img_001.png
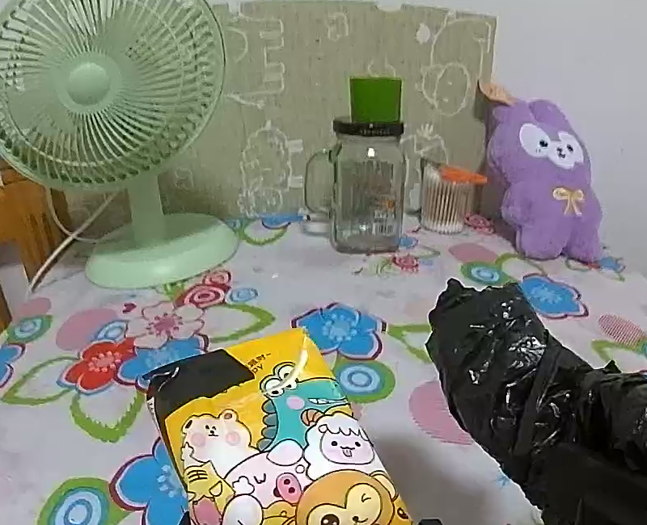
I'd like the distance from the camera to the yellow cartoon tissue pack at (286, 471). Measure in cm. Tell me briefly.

I'd estimate 10.2 cm.

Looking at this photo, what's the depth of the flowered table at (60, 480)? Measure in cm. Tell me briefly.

It's 24.6 cm away.

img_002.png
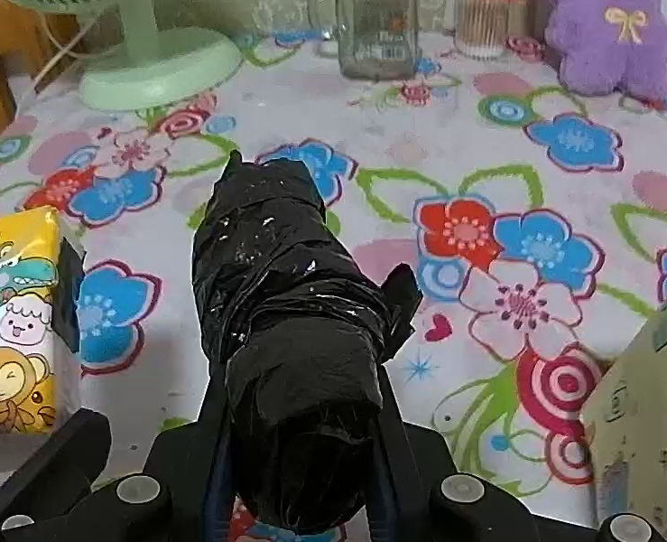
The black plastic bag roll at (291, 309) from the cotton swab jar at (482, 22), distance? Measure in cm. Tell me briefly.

Roughly 48.4 cm in a straight line.

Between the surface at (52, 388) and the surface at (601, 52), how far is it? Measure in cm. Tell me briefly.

Somewhere around 49.8 cm.

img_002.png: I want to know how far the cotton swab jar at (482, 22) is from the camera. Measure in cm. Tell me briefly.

I'd say 49.9 cm.

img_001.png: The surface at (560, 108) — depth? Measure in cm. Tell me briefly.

Somewhere near 62.4 cm.

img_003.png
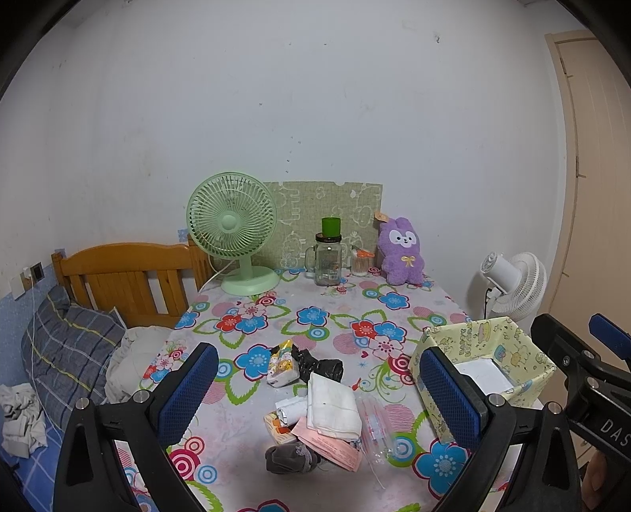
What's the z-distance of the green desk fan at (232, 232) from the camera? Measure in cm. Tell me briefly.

I'd say 53.2 cm.

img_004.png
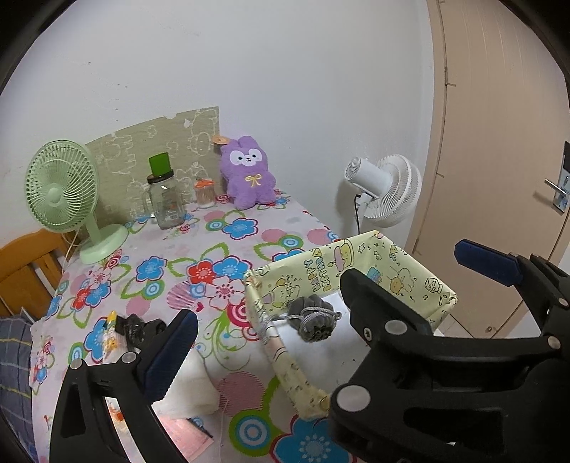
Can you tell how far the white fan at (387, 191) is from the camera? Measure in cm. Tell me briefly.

That's 69.7 cm.

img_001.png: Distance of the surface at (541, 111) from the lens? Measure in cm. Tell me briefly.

Looks like 59.3 cm.

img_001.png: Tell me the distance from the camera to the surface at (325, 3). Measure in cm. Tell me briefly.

Maybe 55.3 cm.

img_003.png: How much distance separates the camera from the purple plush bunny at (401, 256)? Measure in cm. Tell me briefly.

Roughly 68.6 cm.

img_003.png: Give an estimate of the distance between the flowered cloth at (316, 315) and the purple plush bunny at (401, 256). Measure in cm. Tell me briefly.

Around 31.9 cm.

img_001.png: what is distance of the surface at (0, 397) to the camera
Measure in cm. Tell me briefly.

Looks like 31.9 cm.

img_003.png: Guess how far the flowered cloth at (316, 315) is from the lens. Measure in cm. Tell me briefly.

Approximately 54.3 cm.

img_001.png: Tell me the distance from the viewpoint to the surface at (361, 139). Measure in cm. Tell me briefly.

Close to 49.0 cm.

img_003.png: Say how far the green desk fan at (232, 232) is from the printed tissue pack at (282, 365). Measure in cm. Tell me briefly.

Close to 32.1 cm.

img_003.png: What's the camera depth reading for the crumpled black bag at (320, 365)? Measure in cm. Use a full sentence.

The camera is 34.0 cm from the crumpled black bag at (320, 365).

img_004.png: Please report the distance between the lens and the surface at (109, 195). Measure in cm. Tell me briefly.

48.4 cm from the camera.

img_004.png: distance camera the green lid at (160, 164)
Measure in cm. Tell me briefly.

Roughly 42.2 cm from the viewpoint.

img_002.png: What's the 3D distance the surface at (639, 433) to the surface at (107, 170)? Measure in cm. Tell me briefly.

Roughly 39.6 cm.

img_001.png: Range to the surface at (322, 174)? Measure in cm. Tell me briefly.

Roughly 62.9 cm from the viewpoint.

